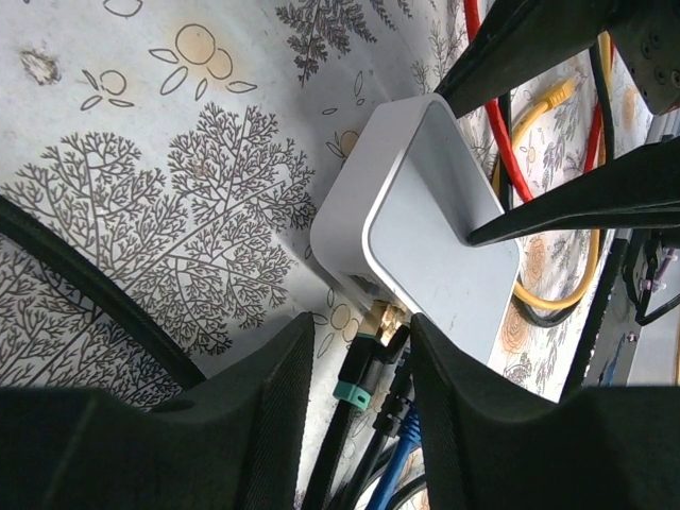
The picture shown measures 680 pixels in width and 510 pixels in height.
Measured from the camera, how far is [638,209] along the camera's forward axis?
0.405 ft

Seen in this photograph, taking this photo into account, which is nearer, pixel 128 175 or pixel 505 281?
pixel 128 175

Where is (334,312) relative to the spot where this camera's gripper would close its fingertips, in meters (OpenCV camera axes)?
(-0.009, 0.000, 0.013)

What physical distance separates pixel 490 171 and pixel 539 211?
0.305 feet

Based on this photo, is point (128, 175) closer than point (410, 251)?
Yes

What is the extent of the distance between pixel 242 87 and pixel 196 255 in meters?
0.049

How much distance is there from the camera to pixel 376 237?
13.4 cm

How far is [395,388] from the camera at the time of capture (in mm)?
163

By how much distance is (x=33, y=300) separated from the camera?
0.331 ft

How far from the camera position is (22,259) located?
9.9cm

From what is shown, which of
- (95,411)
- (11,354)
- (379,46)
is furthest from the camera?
(379,46)

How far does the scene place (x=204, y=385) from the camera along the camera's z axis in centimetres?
8.9

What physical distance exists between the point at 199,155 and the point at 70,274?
0.043 m

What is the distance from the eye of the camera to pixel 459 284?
0.169 metres

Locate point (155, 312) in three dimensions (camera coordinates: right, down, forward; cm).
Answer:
(-4.7, 1.5, 11.9)

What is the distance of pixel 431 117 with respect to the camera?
0.150 metres

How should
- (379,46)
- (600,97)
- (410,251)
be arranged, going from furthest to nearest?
(600,97) > (379,46) > (410,251)

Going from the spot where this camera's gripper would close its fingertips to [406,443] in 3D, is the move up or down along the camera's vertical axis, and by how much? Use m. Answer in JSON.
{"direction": "down", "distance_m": 0.050}

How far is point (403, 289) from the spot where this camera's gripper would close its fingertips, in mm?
17

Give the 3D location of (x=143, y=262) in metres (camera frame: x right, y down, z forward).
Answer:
(-0.048, 0.002, 0.116)

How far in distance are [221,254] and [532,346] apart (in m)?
0.227

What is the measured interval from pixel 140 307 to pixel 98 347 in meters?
0.013

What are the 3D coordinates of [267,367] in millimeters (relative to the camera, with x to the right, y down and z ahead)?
(-15, 23, 96)

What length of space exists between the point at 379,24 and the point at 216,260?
4.14 inches

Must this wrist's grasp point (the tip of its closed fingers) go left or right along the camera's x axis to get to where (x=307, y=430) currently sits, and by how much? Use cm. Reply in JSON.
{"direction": "left", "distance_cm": 1.8}

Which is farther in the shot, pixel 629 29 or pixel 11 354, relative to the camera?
pixel 629 29

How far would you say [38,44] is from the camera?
9.8cm
